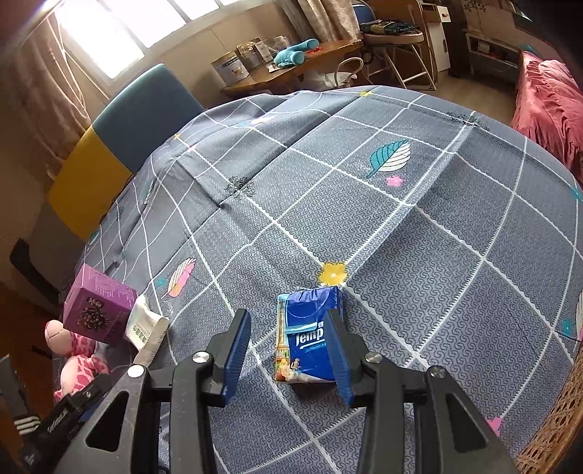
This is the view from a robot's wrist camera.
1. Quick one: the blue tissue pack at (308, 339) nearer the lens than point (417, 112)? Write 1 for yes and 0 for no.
1
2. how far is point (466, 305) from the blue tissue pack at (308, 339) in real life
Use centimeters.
13 centimeters
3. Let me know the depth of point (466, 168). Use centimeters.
18 centimeters
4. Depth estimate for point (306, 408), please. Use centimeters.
15 centimeters
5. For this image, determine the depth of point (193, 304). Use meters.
0.26 meters
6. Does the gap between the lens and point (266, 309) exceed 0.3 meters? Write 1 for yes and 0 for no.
0
